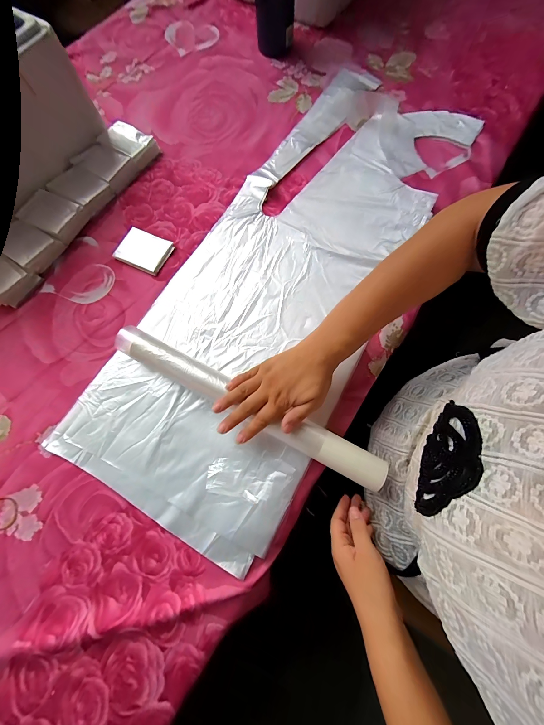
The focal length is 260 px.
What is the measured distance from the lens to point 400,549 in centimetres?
32.5

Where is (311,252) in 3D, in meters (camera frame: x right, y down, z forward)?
(0.064, -0.180, 0.425)

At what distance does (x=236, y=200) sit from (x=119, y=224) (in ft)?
0.676

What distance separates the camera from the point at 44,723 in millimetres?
272

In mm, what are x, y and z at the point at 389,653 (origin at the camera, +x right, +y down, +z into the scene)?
(107, 263, 235)

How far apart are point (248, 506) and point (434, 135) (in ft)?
2.319

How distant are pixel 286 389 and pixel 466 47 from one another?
0.808 meters

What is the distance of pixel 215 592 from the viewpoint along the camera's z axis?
0.301 meters

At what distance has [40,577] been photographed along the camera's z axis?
30.5 cm

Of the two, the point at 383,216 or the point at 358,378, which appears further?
the point at 383,216

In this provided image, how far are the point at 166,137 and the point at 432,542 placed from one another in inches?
28.75

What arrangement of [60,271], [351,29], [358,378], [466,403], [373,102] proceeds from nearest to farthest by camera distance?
[466,403] → [358,378] → [60,271] → [373,102] → [351,29]

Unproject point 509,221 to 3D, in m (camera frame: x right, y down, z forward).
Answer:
(0.202, -0.120, 0.220)

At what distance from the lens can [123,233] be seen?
17.43 inches

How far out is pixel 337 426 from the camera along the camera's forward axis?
34.7 cm

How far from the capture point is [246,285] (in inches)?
16.14

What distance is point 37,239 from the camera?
0.413 metres

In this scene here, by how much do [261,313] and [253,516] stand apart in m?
0.277

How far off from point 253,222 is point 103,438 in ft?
1.322

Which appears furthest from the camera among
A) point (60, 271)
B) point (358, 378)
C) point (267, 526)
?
point (60, 271)

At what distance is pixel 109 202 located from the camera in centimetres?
45.8

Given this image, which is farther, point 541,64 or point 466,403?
point 541,64

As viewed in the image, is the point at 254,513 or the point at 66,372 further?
the point at 66,372
